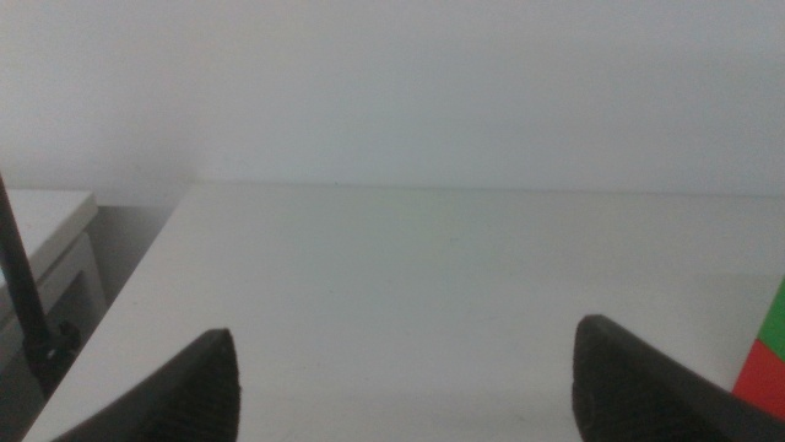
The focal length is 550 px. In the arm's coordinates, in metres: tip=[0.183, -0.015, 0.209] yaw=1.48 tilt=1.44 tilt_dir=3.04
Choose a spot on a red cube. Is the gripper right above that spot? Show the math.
Red cube: at (765, 381)
Going straight down, the gripper lands: below the image
Offset right in the image: about 0.240 m
Offset up in the image: about 0.168 m
Image right, in the arm's axes = (cos(yaw), sin(yaw)) = (cos(1.48), sin(1.48)) = (0.091, 0.996)
Image up, in the arm's axes = (-sin(yaw), cos(yaw)) = (-0.996, 0.091)
Move = offset right * image right + offset up * image up = 0.240 * (0.091, 0.996) + 0.168 * (-0.996, 0.091) = (-0.145, 0.254) m
Target = tip + move = (0.183, -0.015) + (-0.145, 0.254) = (0.038, 0.239) m
Distance to move = sqrt((-0.145)^2 + 0.254^2) = 0.292 m
Lined up (within 0.02 m)? 0.292 >= 0.02, so no
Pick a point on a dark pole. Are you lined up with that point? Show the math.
Dark pole: at (25, 306)
Going straight down, the gripper lands: below the image
Offset right in the image: about -0.263 m
Offset up in the image: about 0.243 m
Image right, in the arm's axes = (cos(yaw), sin(yaw)) = (cos(1.48), sin(1.48)) = (0.091, 0.996)
Image up, in the arm's axes = (-sin(yaw), cos(yaw)) = (-0.996, 0.091)
Move = offset right * image right + offset up * image up = -0.263 * (0.091, 0.996) + 0.243 * (-0.996, 0.091) = (-0.266, -0.240) m
Target = tip + move = (0.183, -0.015) + (-0.266, -0.240) = (-0.083, -0.255) m
Distance to move = sqrt((-0.266)^2 + (-0.240)^2) = 0.358 m
Lined up (within 0.02 m)? 0.358 >= 0.02, so no
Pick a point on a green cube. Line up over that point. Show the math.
Green cube: at (774, 322)
Going straight down, the gripper lands: below the image
Offset right in the image: about 0.237 m
Offset up in the image: about 0.179 m
Image right, in the arm's axes = (cos(yaw), sin(yaw)) = (cos(1.48), sin(1.48)) = (0.091, 0.996)
Image up, in the arm's axes = (-sin(yaw), cos(yaw)) = (-0.996, 0.091)
Move = offset right * image right + offset up * image up = 0.237 * (0.091, 0.996) + 0.179 * (-0.996, 0.091) = (-0.157, 0.252) m
Target = tip + move = (0.183, -0.015) + (-0.157, 0.252) = (0.026, 0.237) m
Distance to move = sqrt((-0.157)^2 + 0.252^2) = 0.297 m
Lined up to begin with (within 0.02 m)? 0.297 >= 0.02, so no
